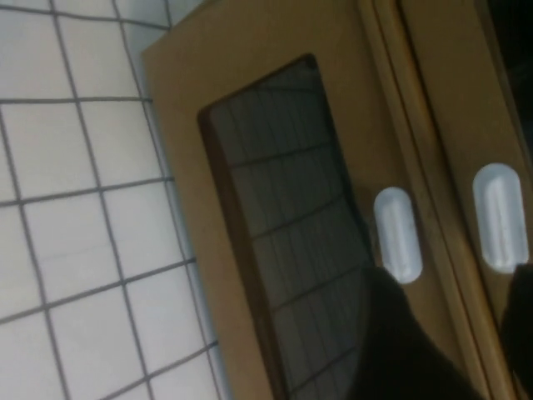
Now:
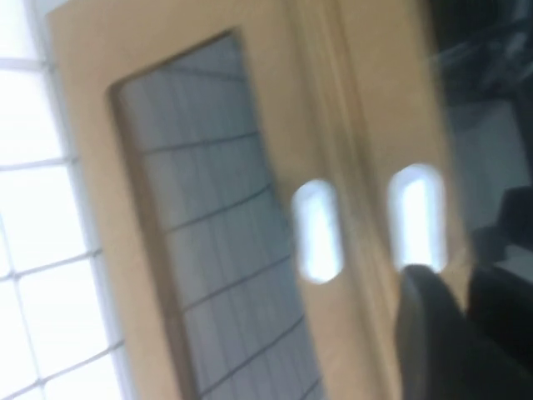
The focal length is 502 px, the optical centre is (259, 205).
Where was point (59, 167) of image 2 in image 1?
[157, 185]
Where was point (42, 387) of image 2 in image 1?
[147, 383]
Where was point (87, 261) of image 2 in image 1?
[183, 268]
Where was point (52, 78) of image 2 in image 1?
[148, 107]
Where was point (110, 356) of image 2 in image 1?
[206, 355]
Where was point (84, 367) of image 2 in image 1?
[184, 364]
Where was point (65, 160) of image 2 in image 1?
[161, 179]
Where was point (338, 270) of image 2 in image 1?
[419, 271]
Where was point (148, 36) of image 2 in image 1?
[233, 65]
